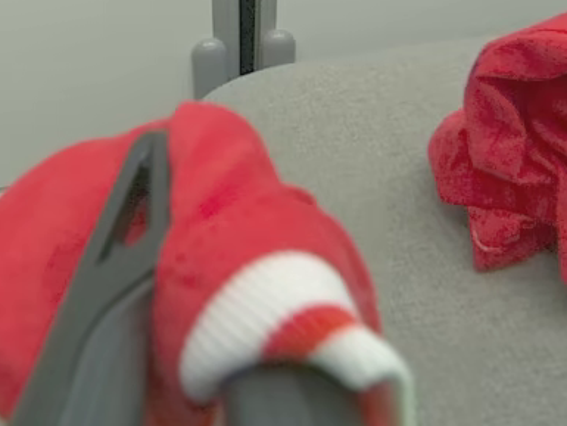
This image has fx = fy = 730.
Does the spot at pixel column 404, row 255 appear deeper in the image than the spot at pixel column 491, row 3?
A. No
B. Yes

A

camera to the spot at pixel column 482, row 336 distance pls
A. 324 mm
B. 901 mm
C. 540 mm

A

Check whether the distance from the camera to the spot at pixel column 477, row 280 is below 160 mm.
A. No
B. Yes

A

Guess how far the spot at pixel column 273, row 74 is from the lens.
A. 285 mm
B. 152 mm
C. 534 mm

C

Let me know the depth of the spot at pixel column 414, row 269.
A. 253 mm
B. 496 mm
C. 181 mm
D. 354 mm

D

i need the depth for the spot at pixel column 491, row 279
A. 167 mm
B. 347 mm
C. 80 mm
D. 38 mm

B

